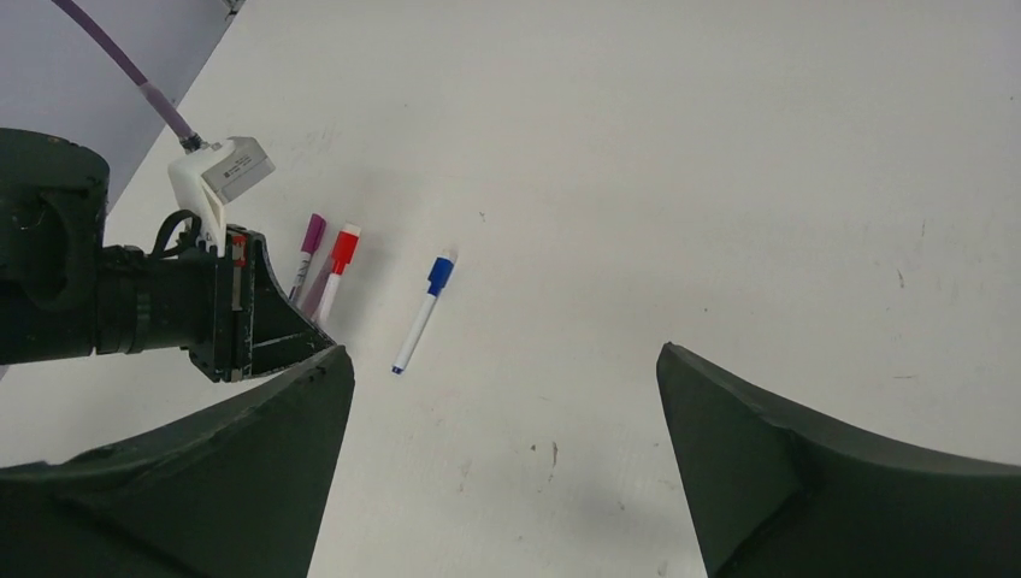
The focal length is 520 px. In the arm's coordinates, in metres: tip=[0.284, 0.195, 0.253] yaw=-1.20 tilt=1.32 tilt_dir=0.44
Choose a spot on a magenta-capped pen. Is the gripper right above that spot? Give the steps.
Magenta-capped pen: at (317, 223)
Going straight down, the gripper lands at: (607, 458)
Gap right in the image ≈ -0.263 m
Gap up in the image ≈ 0.230 m
Image right, in the arm's axes = (cos(yaw), sin(yaw)) = (cos(-1.20), sin(-1.20)) = (0.362, -0.932)
Image up, in the arm's axes = (-sin(yaw), cos(yaw)) = (0.932, 0.362)
Move = gap right × image right + gap up × image up = -0.263 × (0.362, -0.932) + 0.230 × (0.932, 0.362) = (0.119, 0.328) m
Goal = tip + move = (0.284, 0.195) + (0.119, 0.328) = (0.403, 0.523) m
Length of the move = √(0.119² + 0.328²) = 0.349 m
Lined up (within 0.02 m)? 0.349 ≥ 0.02, so no
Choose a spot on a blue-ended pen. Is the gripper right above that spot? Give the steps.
Blue-ended pen: at (441, 271)
Going straight down, the gripper lands at: (607, 458)
Gap right in the image ≈ -0.127 m
Gap up in the image ≈ 0.157 m
Image right, in the arm's axes = (cos(yaw), sin(yaw)) = (cos(-1.20), sin(-1.20)) = (0.362, -0.932)
Image up, in the arm's axes = (-sin(yaw), cos(yaw)) = (0.932, 0.362)
Move = gap right × image right + gap up × image up = -0.127 × (0.362, -0.932) + 0.157 × (0.932, 0.362) = (0.100, 0.175) m
Goal = tip + move = (0.284, 0.195) + (0.100, 0.175) = (0.384, 0.370) m
Length of the move = √(0.100² + 0.175²) = 0.202 m
Lined up (within 0.02 m)? 0.202 ≥ 0.02, so no
